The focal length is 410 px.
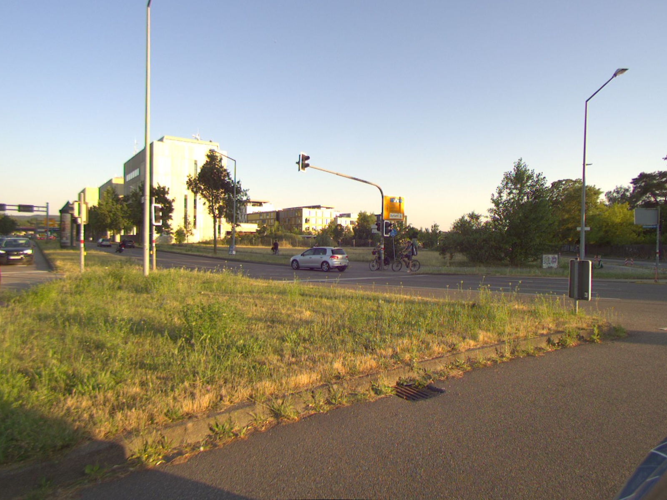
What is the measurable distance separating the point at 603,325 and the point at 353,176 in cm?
1840

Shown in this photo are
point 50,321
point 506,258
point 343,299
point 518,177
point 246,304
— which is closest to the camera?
point 50,321

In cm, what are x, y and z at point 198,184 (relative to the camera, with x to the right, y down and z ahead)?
(-1470, -690, 4500)

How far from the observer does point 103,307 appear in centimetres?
768

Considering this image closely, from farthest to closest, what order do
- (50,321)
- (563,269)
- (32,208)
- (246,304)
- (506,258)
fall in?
(32,208) > (506,258) > (563,269) > (246,304) > (50,321)

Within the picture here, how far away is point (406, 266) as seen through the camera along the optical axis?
28.7 meters

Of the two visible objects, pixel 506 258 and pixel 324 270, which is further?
pixel 506 258

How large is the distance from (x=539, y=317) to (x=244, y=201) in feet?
133

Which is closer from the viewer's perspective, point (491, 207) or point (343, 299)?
point (343, 299)

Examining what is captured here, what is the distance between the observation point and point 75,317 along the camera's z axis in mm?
6692

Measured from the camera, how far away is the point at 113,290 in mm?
10418

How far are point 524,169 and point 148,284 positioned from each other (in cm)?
2833

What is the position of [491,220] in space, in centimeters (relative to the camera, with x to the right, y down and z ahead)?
(1220, -223, 3198)

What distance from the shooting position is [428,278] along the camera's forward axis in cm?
1955

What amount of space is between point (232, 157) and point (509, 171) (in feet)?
83.8

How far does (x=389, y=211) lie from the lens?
1034 inches

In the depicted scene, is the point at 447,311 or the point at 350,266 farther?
the point at 350,266

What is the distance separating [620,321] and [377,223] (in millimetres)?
18437

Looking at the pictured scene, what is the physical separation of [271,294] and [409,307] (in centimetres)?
357

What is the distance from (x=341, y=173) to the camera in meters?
23.8

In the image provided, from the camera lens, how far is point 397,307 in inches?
316

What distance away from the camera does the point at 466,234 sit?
3073cm

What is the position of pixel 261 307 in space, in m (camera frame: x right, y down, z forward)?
(-1.42, 1.09, 8.16)
